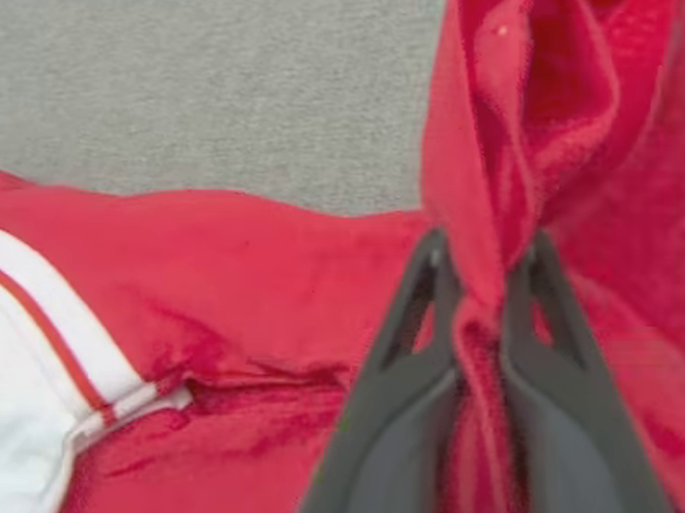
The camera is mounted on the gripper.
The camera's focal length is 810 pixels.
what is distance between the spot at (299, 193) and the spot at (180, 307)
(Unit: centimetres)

5.8 centimetres

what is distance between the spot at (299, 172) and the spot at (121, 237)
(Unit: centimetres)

5.9 centimetres

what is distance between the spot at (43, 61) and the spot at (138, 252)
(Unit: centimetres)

17.7 centimetres

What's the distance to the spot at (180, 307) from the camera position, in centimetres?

23.1 centimetres

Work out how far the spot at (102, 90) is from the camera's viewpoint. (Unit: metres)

0.346 metres

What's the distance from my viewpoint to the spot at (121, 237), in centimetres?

25.6 centimetres

